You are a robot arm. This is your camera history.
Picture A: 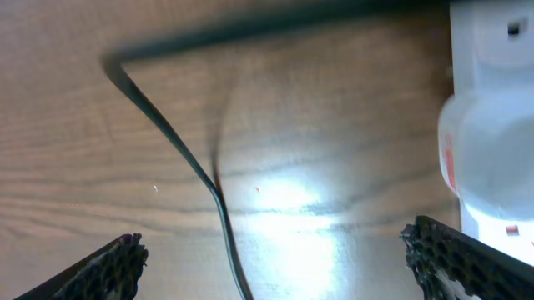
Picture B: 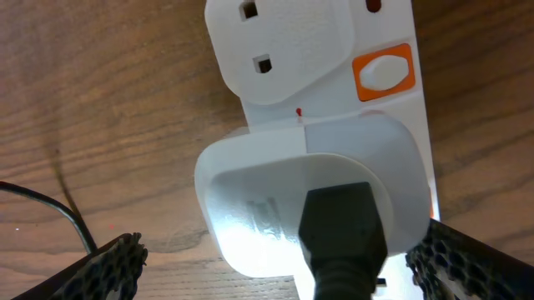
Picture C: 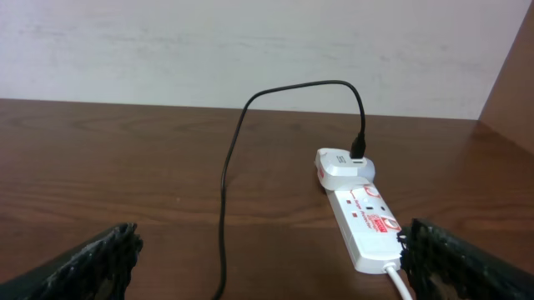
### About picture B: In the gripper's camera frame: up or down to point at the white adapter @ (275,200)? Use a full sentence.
Going by the hand-eye camera, the hand must shift toward the white adapter @ (275,200) up.

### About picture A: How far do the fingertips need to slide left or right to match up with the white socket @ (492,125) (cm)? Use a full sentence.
The TCP must translate sideways to align with the white socket @ (492,125), by 7.6 centimeters to the right.

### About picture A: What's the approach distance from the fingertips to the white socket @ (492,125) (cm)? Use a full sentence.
Ignoring sideways offset, the white socket @ (492,125) is ahead of the fingertips along the gripper's pointing direction by 1.3 centimeters.

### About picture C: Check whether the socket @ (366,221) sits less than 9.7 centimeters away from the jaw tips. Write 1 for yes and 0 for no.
0

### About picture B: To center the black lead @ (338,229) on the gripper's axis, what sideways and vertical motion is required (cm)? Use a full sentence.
To face the black lead @ (338,229) head-on, the hand should translate 1.5 centimeters to the right and 3.5 centimeters up.

